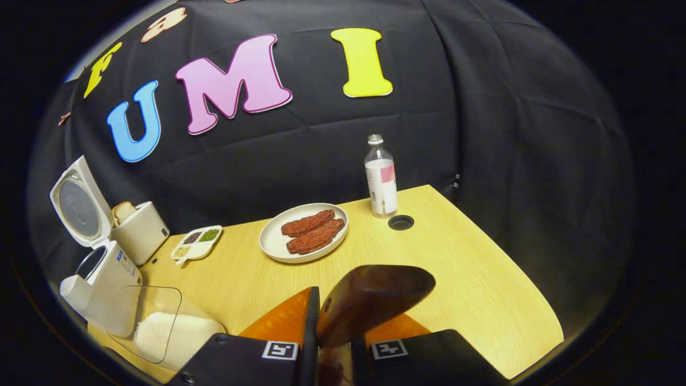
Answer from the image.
> Tell me which of the small bottle seen at (381, 177) and pixel (483, 228) is more distant from the lens.
Pixel (483, 228).
> Could you tell me how far apart pixel (498, 258) and the small bottle seen at (381, 177) really are? Roughly is fine.
~285 mm.
> What's the depth of pixel (186, 288) in this frame? Roughly is fine.
~299 mm.
> which is deeper pixel (467, 139) or pixel (498, 258)
Pixel (467, 139).
> what is distance of pixel (436, 125) to the camera
Roughly is fine.
~633 mm.
> distance camera pixel (233, 155)
Roughly is fine.
~560 mm.
> Pixel (473, 225) from pixel (483, 228), distance? Roughly is fine.
~451 mm.
